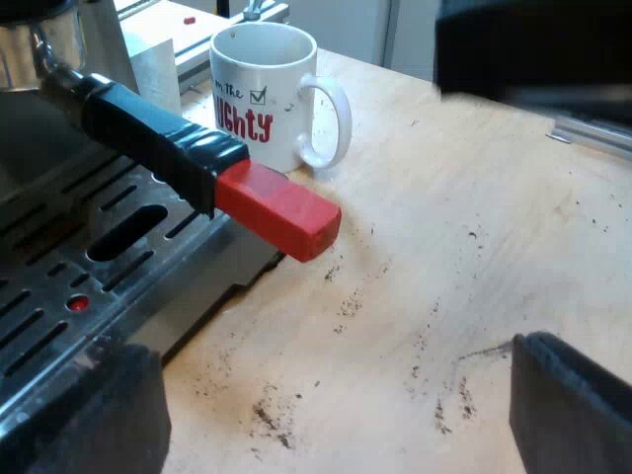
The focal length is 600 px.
Q: I'd like the distance from the camera to the spot at pixel 396,307. Measure in inches. Round it.
A: 15
Q: Find the distance between the spot at pixel 442,127 and the camera. Measure in inches. Round it.
A: 22
Q: How far into the scene is the spot at pixel 294,338, counting from the camera? Measure in inches. Round it.
A: 14
Q: Work out how far the spot at pixel 540,341 is from the camera's viewpoint. Measure in inches. Round it.
A: 4
Q: Tell me how far into the scene the spot at pixel 369,305 sits, measured from the camera. Measure in inches. Round it.
A: 15
Q: Could you work out the distance between the spot at pixel 442,127 and the spot at pixel 280,94? Measure in inches. Round it.
A: 8
Q: How far does the camera sit from the spot at pixel 466,189? Measure in inches. Round it.
A: 20
